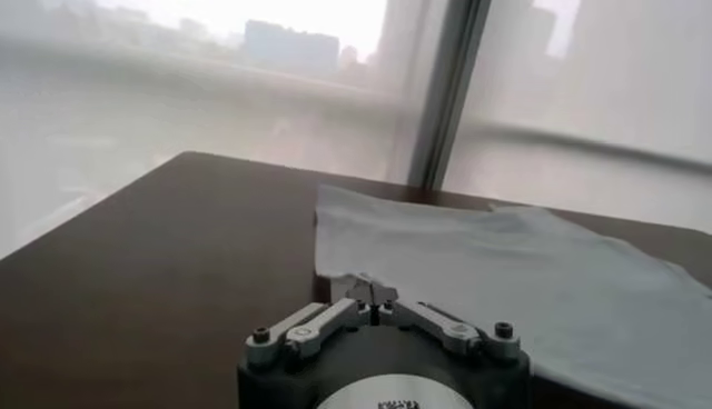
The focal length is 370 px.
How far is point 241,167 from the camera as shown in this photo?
673 millimetres

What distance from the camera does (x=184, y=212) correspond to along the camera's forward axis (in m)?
0.46

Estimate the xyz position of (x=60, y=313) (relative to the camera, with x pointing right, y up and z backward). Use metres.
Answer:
(-0.224, -0.082, -0.273)

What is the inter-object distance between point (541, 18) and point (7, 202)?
1.33 m

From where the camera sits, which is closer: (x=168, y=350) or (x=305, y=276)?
(x=168, y=350)

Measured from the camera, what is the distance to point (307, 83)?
861 mm

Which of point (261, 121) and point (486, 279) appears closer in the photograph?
point (486, 279)

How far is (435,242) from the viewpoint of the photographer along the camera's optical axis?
18.72 inches

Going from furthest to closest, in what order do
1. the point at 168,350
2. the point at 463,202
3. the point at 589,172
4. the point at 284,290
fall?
the point at 589,172 → the point at 463,202 → the point at 284,290 → the point at 168,350

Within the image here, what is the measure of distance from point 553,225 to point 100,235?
638 mm

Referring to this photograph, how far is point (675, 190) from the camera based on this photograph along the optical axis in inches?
40.51

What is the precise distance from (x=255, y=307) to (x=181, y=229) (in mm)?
160

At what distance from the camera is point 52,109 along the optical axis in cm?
79.3

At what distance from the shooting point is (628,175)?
1.00m

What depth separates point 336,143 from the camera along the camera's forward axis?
917mm

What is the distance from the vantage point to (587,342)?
34.4cm

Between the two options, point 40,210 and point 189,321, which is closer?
point 189,321

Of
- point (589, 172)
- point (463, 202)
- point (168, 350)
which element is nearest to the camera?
point (168, 350)

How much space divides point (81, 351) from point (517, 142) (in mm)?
974

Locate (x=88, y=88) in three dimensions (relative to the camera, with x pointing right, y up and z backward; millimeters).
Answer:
(-589, 257, -791)

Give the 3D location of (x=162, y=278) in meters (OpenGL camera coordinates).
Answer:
(-0.179, -0.066, -0.334)

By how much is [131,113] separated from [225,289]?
688 millimetres

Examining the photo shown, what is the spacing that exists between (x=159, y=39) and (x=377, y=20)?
18.88 inches
